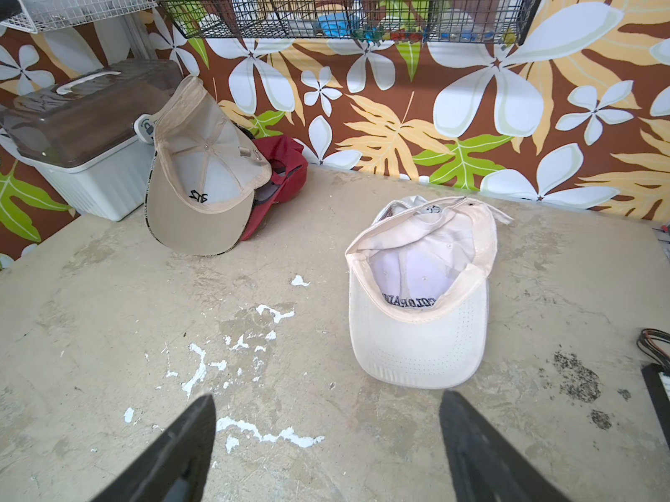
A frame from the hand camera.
camera to the box near [87, 131] distance pls
I need it in m. Roughly is fine.
Answer: 0.51 m
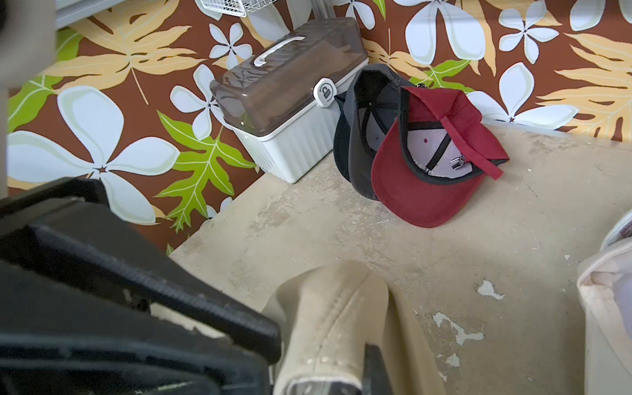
camera to the strap near [327, 322] distance pls
I need it in m. Roughly is fine.
Answer: 0.09 m
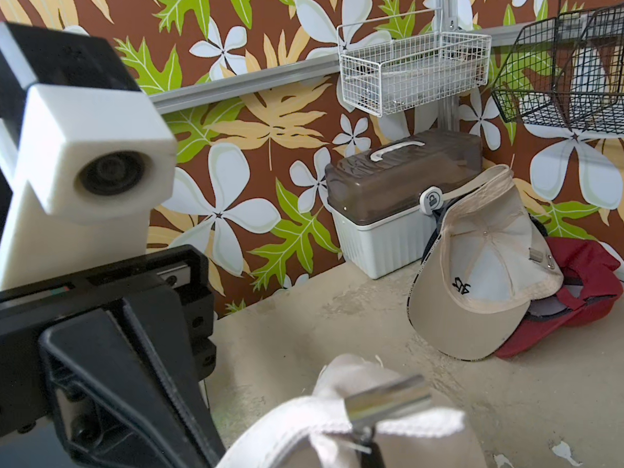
camera to the surface at [480, 74] distance pls
I need it in m. Roughly is fine.
Answer: 0.71 m
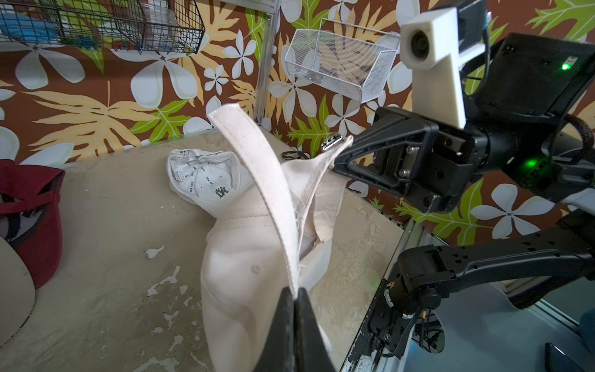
camera to the surface at [347, 250] distance pls
I need it in m. Roughly is fine.
Answer: 0.54 m
